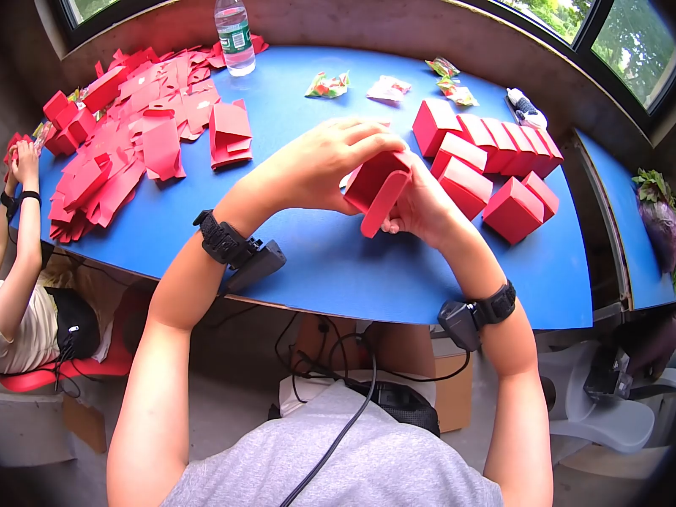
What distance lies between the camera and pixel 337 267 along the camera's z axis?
316mm

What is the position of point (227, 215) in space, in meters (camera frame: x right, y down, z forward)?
(-0.104, -0.036, 0.229)

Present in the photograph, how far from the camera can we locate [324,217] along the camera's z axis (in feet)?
1.107

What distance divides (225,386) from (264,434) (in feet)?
3.113

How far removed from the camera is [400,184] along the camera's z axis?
0.671ft

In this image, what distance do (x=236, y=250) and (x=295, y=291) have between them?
0.091 m

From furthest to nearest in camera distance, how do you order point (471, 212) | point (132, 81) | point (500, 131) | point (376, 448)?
point (132, 81)
point (500, 131)
point (471, 212)
point (376, 448)

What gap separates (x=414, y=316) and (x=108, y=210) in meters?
0.483

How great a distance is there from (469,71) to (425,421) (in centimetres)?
79.1

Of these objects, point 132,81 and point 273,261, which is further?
point 132,81

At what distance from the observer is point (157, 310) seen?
0.249m

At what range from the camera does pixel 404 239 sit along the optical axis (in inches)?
13.13

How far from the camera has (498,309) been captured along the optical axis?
0.243 metres

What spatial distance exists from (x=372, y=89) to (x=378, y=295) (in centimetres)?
36.7

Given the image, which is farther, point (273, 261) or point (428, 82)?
point (428, 82)

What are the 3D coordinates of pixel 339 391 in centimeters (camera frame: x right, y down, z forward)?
(0.4, 25.6, 43.7)

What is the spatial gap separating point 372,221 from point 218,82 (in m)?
0.488

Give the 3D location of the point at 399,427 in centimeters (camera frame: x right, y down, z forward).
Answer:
(7.2, 20.3, 24.7)

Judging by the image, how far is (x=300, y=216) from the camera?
338 millimetres

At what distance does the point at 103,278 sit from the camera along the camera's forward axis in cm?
55.7

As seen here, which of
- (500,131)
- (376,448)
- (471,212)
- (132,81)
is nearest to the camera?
(376,448)

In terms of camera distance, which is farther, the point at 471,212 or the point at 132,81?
the point at 132,81

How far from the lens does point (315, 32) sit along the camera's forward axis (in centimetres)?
47.0
